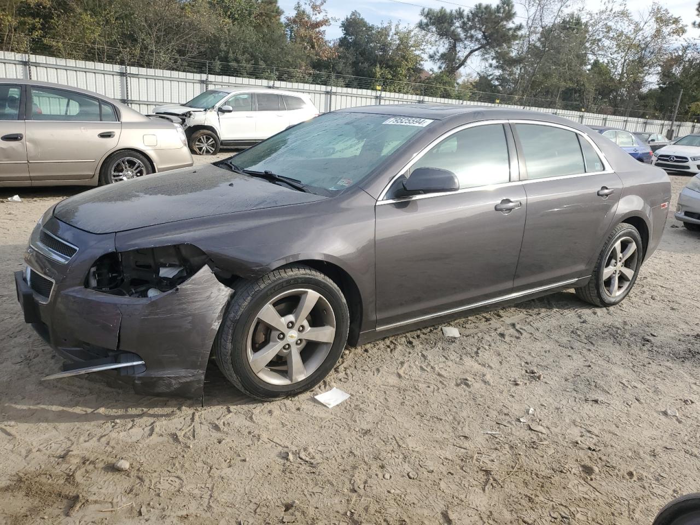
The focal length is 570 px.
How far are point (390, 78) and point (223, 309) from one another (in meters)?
39.9

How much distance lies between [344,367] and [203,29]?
27.5 m

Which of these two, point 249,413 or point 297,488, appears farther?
point 249,413

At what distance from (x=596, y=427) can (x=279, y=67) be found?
3070cm

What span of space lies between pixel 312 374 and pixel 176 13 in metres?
27.5

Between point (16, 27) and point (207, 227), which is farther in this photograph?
point (16, 27)

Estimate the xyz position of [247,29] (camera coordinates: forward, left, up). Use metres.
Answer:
(30.88, 5.57, 12.68)

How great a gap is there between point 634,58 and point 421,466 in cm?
5043

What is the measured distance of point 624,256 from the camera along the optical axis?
502cm

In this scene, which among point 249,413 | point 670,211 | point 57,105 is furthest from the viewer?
point 670,211

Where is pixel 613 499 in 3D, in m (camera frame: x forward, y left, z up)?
(2.66, -1.24, -1.11)

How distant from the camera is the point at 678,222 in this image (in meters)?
10.2

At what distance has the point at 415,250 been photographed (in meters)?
3.55

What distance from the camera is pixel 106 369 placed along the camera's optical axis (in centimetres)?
283

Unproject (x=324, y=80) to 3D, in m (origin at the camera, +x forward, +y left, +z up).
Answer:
(28.20, 1.26, 9.03)

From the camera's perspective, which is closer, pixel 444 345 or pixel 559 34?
pixel 444 345

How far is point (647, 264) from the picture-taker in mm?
6957

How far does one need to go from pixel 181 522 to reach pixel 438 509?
1.11 m

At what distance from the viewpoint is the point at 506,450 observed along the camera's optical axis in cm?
298

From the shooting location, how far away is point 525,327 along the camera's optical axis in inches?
181

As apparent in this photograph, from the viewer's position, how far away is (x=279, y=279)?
3.05 m

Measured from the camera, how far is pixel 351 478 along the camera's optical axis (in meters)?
2.69

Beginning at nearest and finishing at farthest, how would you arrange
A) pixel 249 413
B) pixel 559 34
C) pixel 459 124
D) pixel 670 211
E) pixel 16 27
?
1. pixel 249 413
2. pixel 459 124
3. pixel 670 211
4. pixel 16 27
5. pixel 559 34
